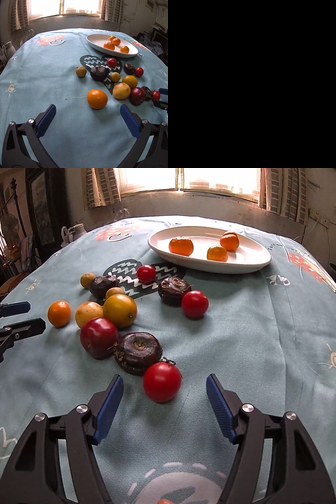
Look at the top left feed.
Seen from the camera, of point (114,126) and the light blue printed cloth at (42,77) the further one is the light blue printed cloth at (42,77).
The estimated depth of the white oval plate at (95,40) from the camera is 36 cm.
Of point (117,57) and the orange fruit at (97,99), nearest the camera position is the orange fruit at (97,99).
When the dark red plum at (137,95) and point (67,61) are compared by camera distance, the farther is point (67,61).
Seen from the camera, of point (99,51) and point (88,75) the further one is point (99,51).
